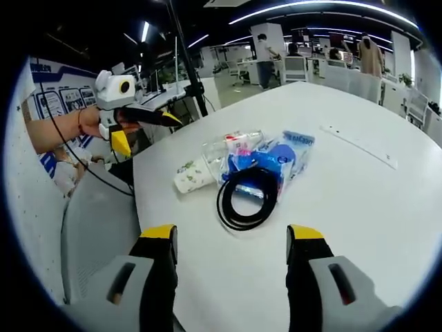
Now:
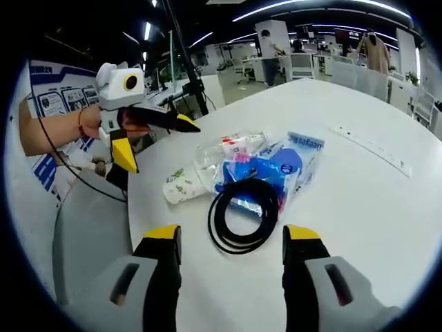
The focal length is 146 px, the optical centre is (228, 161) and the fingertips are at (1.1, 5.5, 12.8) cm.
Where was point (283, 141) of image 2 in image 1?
[278, 138]
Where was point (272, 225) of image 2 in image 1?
[272, 205]
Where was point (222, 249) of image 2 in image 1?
[229, 226]
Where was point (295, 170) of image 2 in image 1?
[290, 161]
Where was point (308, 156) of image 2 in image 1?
[301, 151]
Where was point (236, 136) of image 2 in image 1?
[238, 134]
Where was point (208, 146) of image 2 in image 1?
[211, 142]
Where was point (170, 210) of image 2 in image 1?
[179, 199]
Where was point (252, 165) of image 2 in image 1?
[253, 157]
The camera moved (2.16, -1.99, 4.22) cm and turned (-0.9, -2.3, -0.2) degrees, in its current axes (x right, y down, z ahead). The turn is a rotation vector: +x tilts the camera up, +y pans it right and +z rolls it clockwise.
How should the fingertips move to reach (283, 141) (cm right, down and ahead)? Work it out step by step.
Match in image 1: (278, 138)
Lens distortion: small
Without the rotation = (278, 138) rotated by (0.9, 2.3, 0.2) degrees = (285, 135)
Parallax in y = 135 - 141 = -6 px, too small to triangulate
Depth ~ 33.6 cm
Right of the camera ~ 13.4 cm
Down from the camera ~ -4.9 cm
Offset = (right, down, depth) - fingertips = (13.4, -4.9, 33.6) - (1.1, 5.5, 12.8) = (12.3, -10.4, 20.8) cm
Between the fingers? no
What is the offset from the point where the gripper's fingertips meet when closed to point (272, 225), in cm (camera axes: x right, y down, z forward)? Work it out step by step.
Match in image 1: (272, 205)
Lens distortion: too large to triangulate
Depth ~ 18.2 cm
Right of the camera ~ 6.1 cm
Down from the camera ~ 8.8 cm
Offset = (right, down, depth) - fingertips = (6.1, 8.8, 18.2) - (1.1, 5.5, 12.8) = (5.0, 3.3, 5.4) cm
Between the fingers? no
